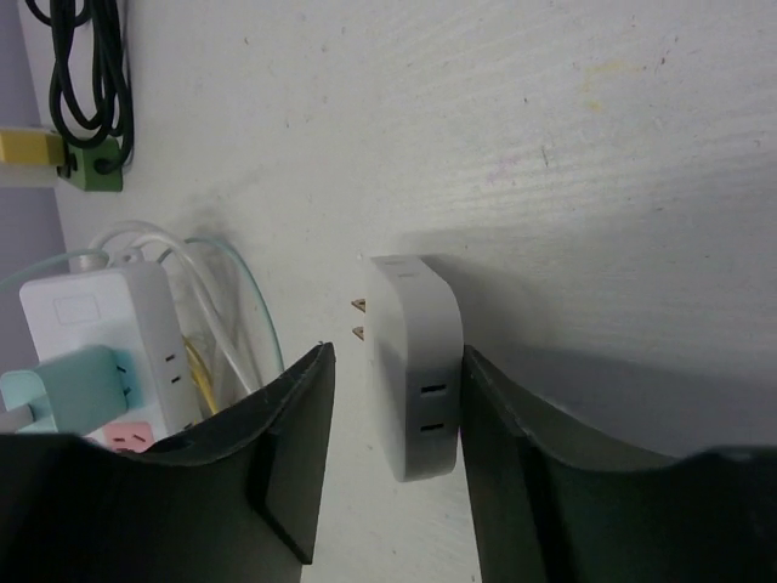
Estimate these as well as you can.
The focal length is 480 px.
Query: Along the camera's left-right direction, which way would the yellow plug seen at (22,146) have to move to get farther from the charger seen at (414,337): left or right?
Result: Left.
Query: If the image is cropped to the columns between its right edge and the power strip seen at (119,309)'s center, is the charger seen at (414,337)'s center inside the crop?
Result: Yes.
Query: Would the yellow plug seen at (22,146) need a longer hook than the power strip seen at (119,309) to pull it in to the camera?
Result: Yes.
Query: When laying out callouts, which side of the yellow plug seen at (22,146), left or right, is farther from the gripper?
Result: Left.
